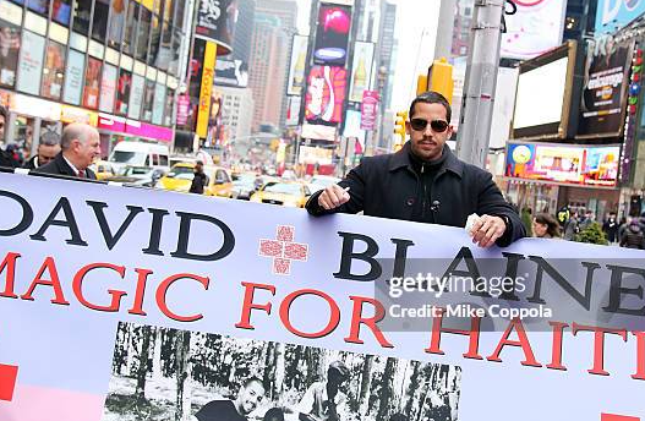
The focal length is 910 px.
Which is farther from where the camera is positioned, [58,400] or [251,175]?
[251,175]

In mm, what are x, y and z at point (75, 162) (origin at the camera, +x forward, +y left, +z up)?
(5656, 1537, 301)

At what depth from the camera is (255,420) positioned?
11.4ft

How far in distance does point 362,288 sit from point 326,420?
54cm

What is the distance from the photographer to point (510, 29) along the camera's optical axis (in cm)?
6577

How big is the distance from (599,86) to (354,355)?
2173 inches

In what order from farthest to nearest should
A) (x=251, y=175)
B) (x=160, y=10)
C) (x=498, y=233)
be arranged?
1. (x=160, y=10)
2. (x=251, y=175)
3. (x=498, y=233)

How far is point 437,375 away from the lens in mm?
3532

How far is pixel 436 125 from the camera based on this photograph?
3.99m

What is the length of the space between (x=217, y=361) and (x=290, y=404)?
33 cm

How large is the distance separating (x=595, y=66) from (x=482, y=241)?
56.1m

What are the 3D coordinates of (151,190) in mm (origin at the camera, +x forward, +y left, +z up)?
(3795, 714, 84)

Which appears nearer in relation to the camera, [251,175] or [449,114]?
[449,114]

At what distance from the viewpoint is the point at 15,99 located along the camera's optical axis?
3917 centimetres

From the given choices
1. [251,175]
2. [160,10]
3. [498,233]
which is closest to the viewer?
[498,233]

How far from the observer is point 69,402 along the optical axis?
3.56 metres

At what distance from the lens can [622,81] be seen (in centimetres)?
5200

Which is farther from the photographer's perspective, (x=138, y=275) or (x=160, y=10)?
(x=160, y=10)

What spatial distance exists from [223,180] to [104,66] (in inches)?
957

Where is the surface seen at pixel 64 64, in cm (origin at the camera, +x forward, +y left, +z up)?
(4444, 1261, 714)

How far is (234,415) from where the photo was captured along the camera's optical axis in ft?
11.4

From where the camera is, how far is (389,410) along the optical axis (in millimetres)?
3444

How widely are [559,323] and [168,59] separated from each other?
60596mm
